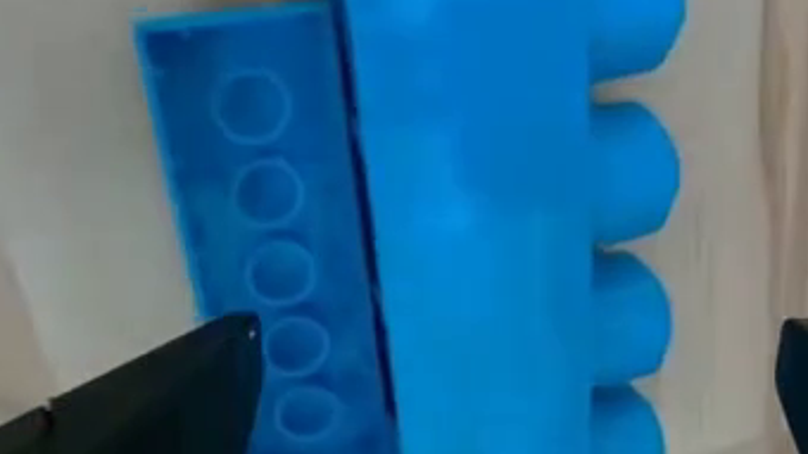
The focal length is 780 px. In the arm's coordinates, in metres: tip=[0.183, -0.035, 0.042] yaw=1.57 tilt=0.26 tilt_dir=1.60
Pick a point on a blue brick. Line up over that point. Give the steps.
Blue brick: pixel (488, 236)
Where the gripper would land: (479, 276)
Gap right in the picture: about 0.002 m
Gap up in the picture: about 0.007 m
Picture right, in the arm's axes = (cos(yaw), sin(yaw)) = (cos(1.57), sin(1.57)) = (0.001, 1.000)
Picture up, in the arm's axes = (-sin(yaw), cos(yaw)) = (-1.000, 0.001)
Move = gap right * picture right + gap up * picture up = 0.002 * (0.001, 1.000) + 0.007 * (-1.000, 0.001) = (-0.007, 0.002) m
New position = tip + move = (0.183, -0.035) + (-0.007, 0.002) = (0.176, -0.033) m
Distance to move = sqrt((-0.007)^2 + 0.002^2) = 0.007 m
Lined up already (within 0.02 m)? 0.007 < 0.02, so yes
